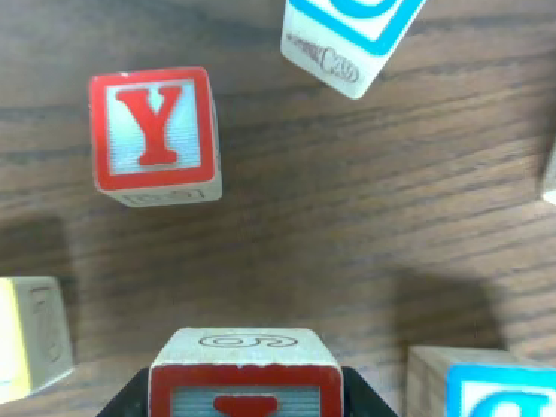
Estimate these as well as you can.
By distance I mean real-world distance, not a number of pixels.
**Judging from the image, how far is pixel (264, 304) from pixel (185, 310)?**
They're about 0.9 in apart.

**How much is the distance from pixel (200, 134) to pixel (319, 210)?**
Straight line: 1.9 in.

**Which of pixel (200, 134) and pixel (185, 310) is at the front, depth-wise?**
I'd say pixel (200, 134).

**Find the real distance, not the image one, between pixel (261, 58) and pixel (15, 185).**
Straight line: 3.4 in.

**How far is pixel (264, 304) from me, looking through this camera?**
Looks like 5.7 in.

**How much distance separates the camera from pixel (392, 176)?**
It's roughly 6.0 in from the lens.

**distance camera pixel (15, 185)**
Pixel (15, 185) sits about 5.7 in away.

